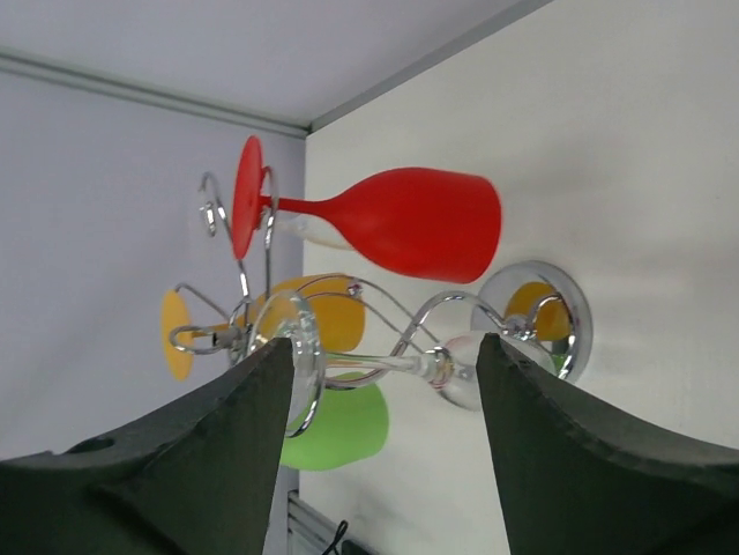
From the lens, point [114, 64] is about 791 millimeters away.
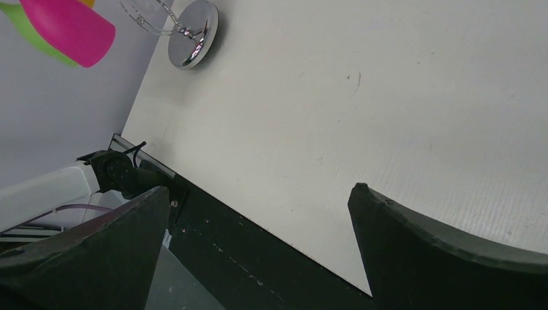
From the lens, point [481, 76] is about 320 millimeters away.
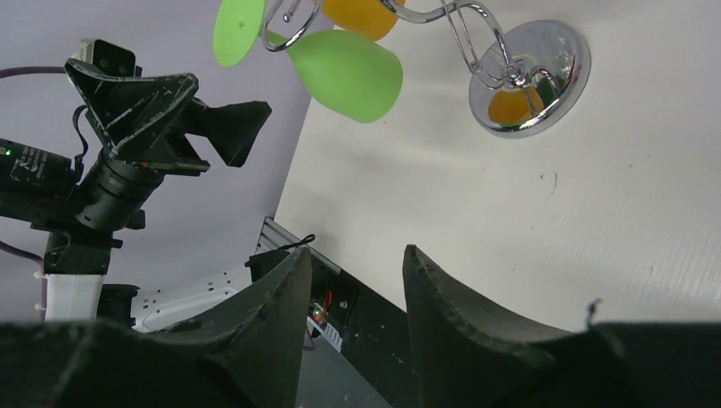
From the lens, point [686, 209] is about 324 millimeters away.
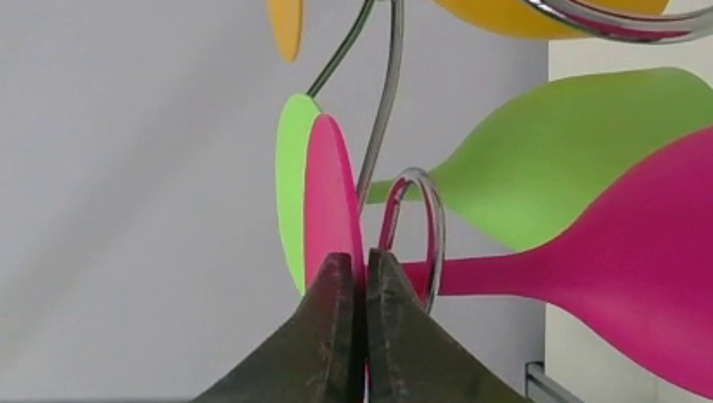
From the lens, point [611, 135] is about 271 millimeters away.
